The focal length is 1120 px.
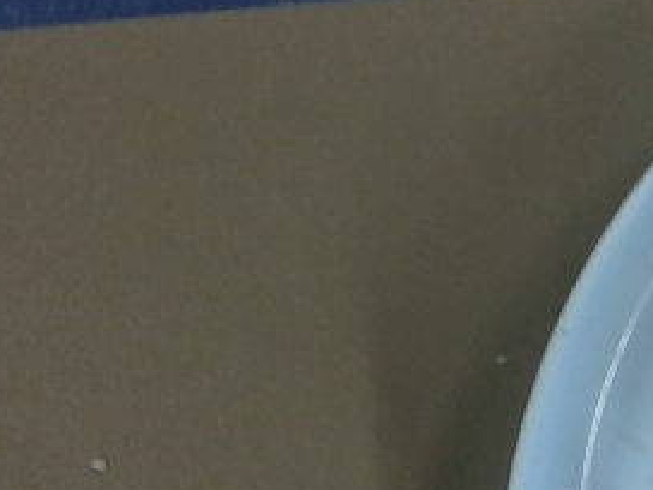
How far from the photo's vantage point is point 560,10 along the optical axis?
159 millimetres

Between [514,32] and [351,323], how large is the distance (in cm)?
4.9

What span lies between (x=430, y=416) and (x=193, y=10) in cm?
6.8

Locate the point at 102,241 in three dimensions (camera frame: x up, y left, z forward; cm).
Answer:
(0.1, 3.2, 16.5)

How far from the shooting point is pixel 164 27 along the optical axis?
6.40 inches

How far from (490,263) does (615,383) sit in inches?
0.98

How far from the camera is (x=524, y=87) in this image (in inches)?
6.31

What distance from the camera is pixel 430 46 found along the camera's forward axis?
0.16 m

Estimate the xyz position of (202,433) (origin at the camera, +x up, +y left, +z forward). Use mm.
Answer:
(-27, 18, 167)

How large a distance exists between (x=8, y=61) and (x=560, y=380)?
0.296ft

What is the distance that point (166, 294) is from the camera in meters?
0.17

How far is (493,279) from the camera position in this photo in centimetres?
16.3

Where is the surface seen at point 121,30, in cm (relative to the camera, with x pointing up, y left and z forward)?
(3.1, 2.9, 16.3)

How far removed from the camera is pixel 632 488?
0.517 ft

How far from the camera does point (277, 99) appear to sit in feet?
0.53

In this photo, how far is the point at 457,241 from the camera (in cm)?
16.2

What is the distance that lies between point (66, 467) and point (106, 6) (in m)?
0.07

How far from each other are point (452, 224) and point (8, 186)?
0.06 m
